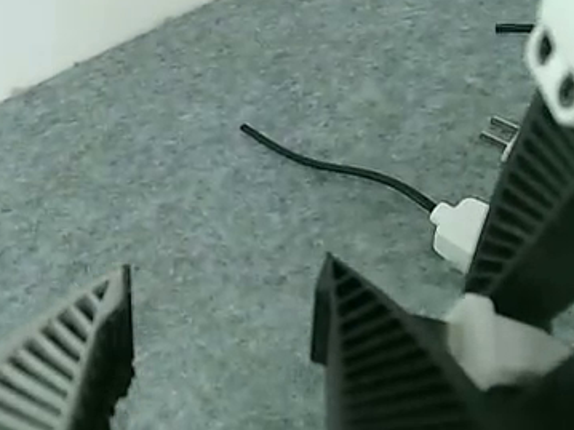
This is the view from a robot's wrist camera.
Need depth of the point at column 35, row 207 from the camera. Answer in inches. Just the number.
16.3
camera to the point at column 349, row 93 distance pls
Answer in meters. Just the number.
0.447
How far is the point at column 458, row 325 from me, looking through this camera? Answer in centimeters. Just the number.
13.6
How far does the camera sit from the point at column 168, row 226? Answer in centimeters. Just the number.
39.2
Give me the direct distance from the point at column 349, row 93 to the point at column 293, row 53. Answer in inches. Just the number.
2.3
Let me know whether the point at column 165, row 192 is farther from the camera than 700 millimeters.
no
